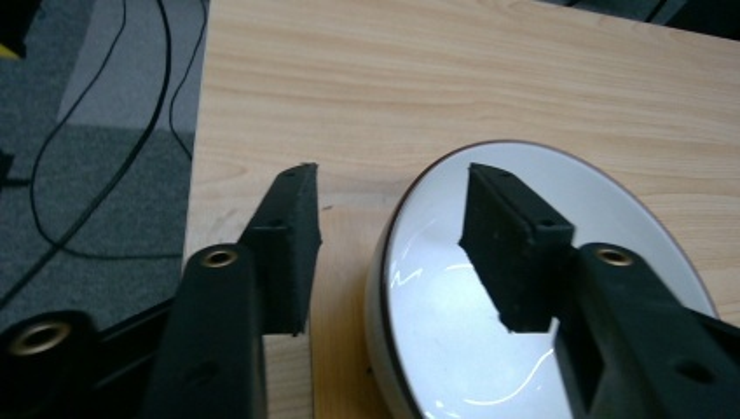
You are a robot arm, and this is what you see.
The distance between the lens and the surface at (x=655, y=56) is 33.5cm.
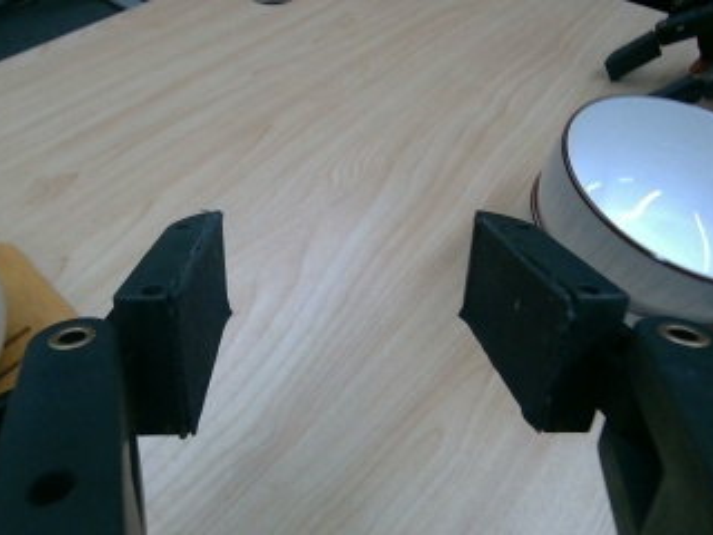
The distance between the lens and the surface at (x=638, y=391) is 7.1cm.
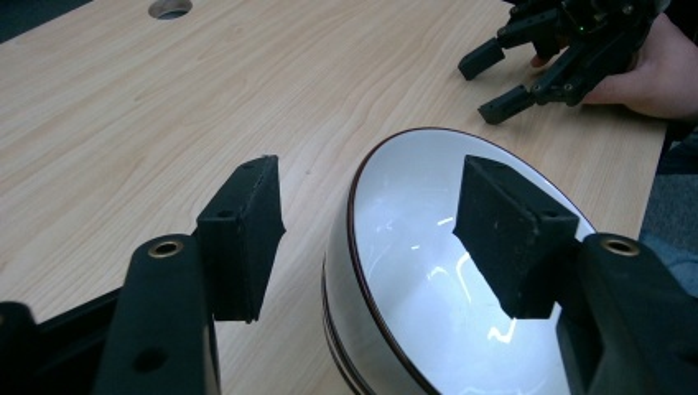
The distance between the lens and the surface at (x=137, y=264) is 6.8cm.
